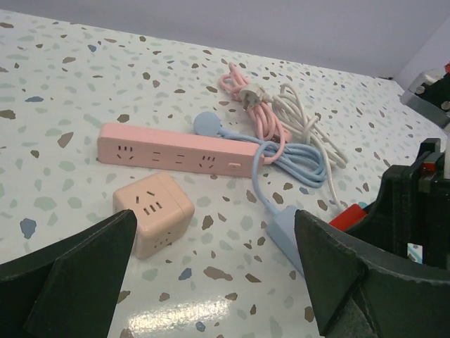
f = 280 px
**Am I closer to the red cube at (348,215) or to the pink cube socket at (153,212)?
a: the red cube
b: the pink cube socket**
b: the pink cube socket

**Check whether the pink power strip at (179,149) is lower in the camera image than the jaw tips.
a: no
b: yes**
a: no

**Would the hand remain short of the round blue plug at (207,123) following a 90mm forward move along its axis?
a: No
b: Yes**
b: Yes

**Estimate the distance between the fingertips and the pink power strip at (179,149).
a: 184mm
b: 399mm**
a: 184mm

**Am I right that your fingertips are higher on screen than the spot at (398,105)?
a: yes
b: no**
b: no

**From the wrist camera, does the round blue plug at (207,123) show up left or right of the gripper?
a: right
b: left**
b: left

